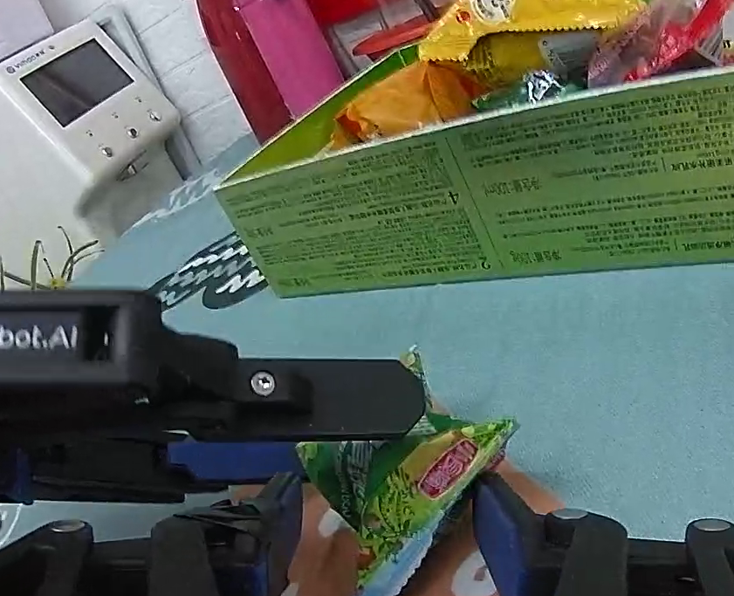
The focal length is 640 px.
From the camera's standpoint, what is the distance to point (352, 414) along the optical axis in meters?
0.138

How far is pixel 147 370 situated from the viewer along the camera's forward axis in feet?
0.337

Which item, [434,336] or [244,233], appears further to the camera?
[244,233]

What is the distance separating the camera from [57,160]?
0.716 meters

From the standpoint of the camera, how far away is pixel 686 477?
13.9 centimetres

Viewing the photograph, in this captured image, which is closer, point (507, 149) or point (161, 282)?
point (507, 149)

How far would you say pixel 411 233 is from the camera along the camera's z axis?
260 mm

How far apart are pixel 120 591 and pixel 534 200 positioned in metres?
0.184

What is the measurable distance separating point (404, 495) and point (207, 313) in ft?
0.803

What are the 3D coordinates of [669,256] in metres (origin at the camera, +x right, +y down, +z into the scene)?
(0.104, -0.015, 0.206)

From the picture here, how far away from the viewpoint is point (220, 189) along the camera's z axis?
0.989ft

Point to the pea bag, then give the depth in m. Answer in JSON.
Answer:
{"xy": [413, 494], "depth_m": 0.142}

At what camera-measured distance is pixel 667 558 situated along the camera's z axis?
0.080 meters

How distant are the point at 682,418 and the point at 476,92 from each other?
161 mm

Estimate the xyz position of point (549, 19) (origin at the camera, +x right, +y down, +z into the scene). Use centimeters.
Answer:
(6.7, -10.4, 22.1)

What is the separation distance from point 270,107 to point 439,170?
496 millimetres

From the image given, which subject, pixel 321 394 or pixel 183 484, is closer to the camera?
pixel 321 394

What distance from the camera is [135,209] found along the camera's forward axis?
832mm
